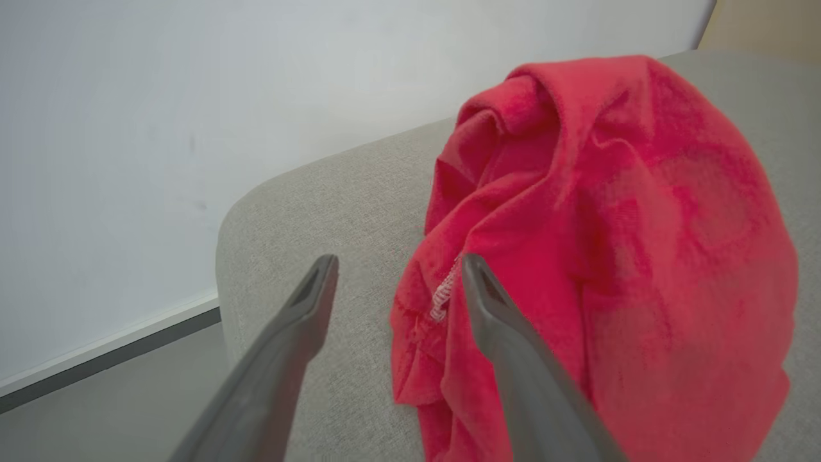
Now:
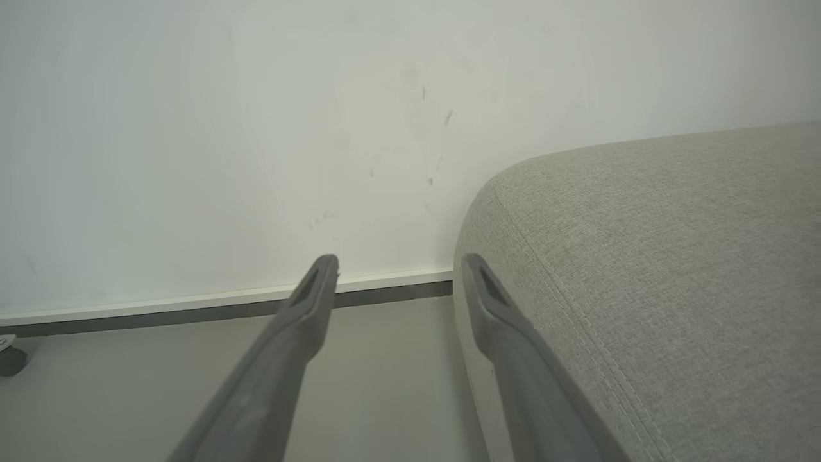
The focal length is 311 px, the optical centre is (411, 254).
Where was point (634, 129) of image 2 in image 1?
[409, 106]
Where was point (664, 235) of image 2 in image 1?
[344, 245]
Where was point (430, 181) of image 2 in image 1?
[227, 185]
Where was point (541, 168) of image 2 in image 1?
[289, 176]
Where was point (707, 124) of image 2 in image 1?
[472, 91]
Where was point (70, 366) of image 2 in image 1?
out of view
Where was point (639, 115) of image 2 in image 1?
[410, 92]
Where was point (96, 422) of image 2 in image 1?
out of view
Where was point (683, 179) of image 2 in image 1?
[380, 182]
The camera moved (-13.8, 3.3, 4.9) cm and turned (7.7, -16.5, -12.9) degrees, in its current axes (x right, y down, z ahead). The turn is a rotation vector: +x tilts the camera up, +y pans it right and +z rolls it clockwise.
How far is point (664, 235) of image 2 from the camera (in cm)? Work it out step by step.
In image 1: (344, 245)
Lens distortion: small
Corrected for the turn = (344, 245) rotated by (-7.7, 16.5, 12.9) degrees = (433, 282)
Shift in x = 433 − 664 = -231 px
Pixels from centre = 433 − 411 = 22 px
Depth = (focal length × move right − pixels from centre × move ahead) / shift = (311 × (-13.8) − 22 × 4.9) / (-231) = (-4291.8 − 107.8) / (-231) = -4399.6 / (-231) = 19.0 cm
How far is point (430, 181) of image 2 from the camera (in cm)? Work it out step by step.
In image 1: (227, 185)
Lens distortion: small
Corrected for the turn = (227, 185) rotated by (-7.7, 16.5, 12.9) degrees = (348, 208)
Shift in x = 348 − 430 = -82 px
Pixels from centre = 348 − 411 = -63 px
Depth = (focal length × move right − pixels from centre × move ahead) / shift = (311 × (-13.8) − (-63) × 4.9) / (-82) = (-4291.8 − (-308.7)) / (-82) = -3983.1 / (-82) = 48.6 cm
